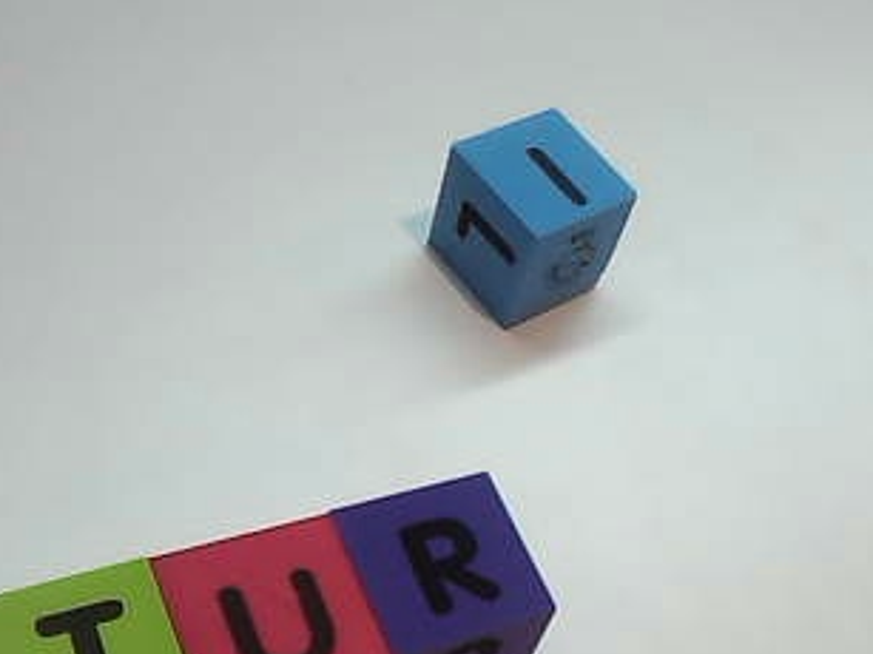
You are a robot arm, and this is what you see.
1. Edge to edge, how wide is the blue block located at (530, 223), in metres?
0.070
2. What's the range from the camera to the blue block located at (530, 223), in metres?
0.454
